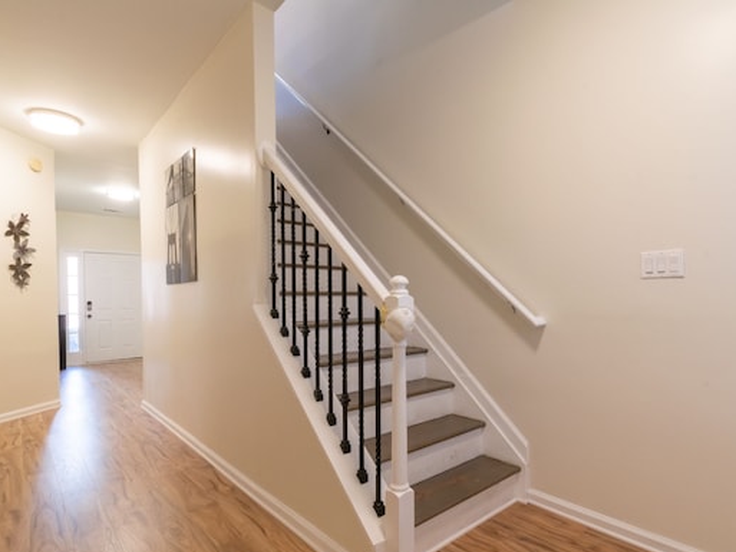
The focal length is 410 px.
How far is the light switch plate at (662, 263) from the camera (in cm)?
165.2
